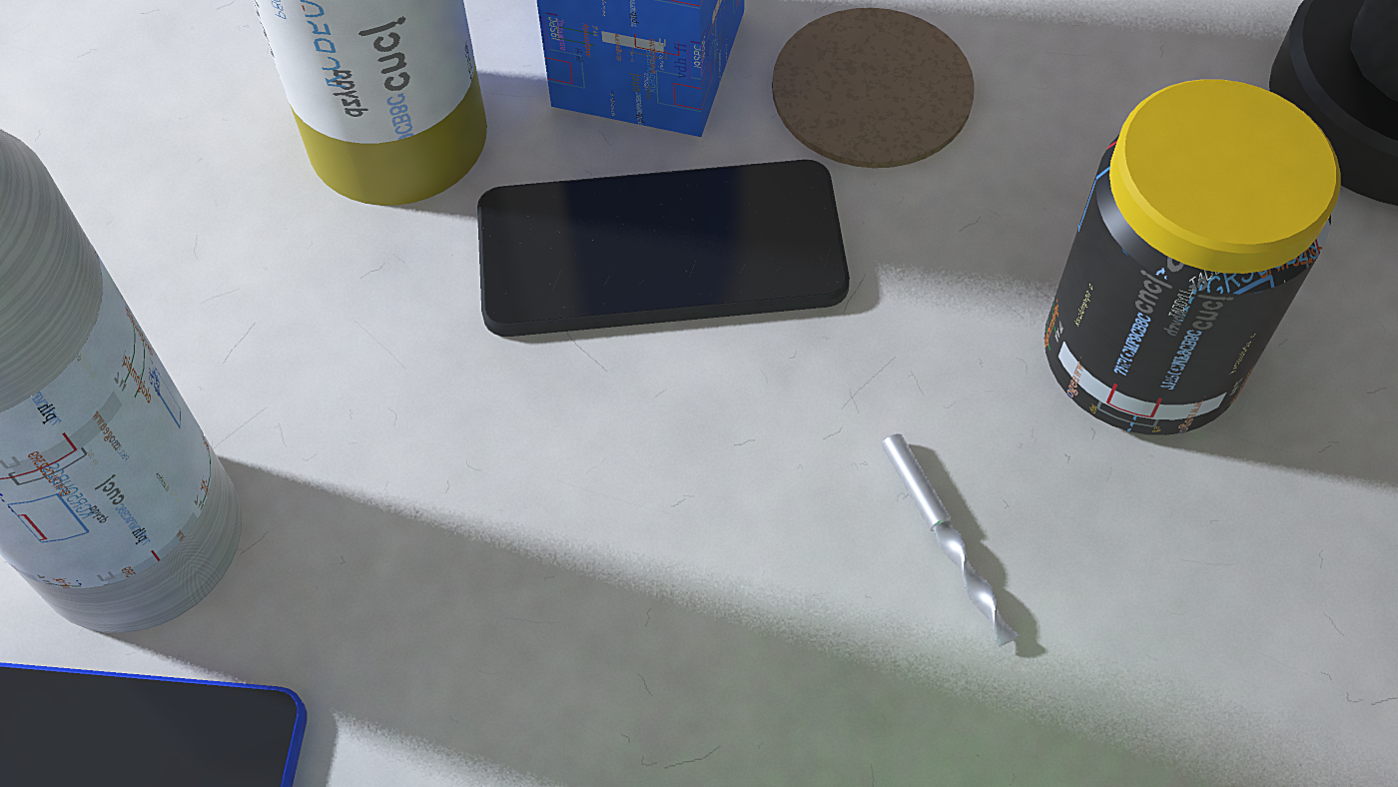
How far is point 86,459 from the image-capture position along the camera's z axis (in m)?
0.457

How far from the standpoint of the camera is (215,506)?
0.539m

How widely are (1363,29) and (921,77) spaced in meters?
0.175

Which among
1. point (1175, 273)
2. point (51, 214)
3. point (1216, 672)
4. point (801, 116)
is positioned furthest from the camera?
point (801, 116)

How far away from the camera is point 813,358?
603mm

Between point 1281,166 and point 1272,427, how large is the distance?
12.7cm

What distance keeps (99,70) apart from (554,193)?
0.215 meters

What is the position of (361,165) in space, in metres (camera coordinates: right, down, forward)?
(-0.133, -0.090, 0.619)

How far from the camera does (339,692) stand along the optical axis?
53.7 centimetres

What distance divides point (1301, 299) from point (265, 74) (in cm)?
44.1

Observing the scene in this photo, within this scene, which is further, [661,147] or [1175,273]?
[661,147]

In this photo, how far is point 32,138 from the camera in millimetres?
661

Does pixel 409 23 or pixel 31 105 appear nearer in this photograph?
pixel 409 23

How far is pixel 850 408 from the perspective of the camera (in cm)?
59.1

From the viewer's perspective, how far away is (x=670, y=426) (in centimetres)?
58.8

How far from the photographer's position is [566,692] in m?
0.536

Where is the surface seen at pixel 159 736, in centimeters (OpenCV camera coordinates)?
(-18.0, 11.4, 52.2)
